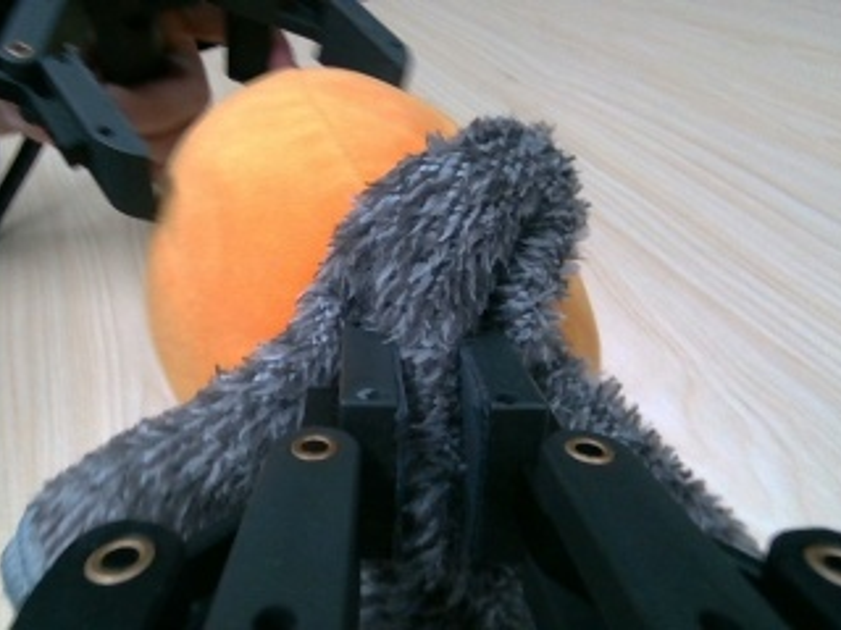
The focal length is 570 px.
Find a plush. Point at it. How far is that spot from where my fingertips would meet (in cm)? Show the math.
Where the fingertips would meet: at (404, 348), depth ≈ 11.2 cm
Plush: at (277, 164), depth ≈ 12.3 cm
Forward = object depth - fingertip depth = 12.3 - 11.2 = 1.1 cm
Right of the fingertips ≈ -2.7 cm
Down from the fingertips ≈ -3.9 cm
Distance = √(forward² + right² + down²) = √(1.1² + (-2.7)² + (-3.9)²) = 4.9 cm
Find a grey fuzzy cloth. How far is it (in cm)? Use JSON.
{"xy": [448, 266], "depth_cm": 8.7}
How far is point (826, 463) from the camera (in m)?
0.177
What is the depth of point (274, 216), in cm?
12.1
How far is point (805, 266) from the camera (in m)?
0.233
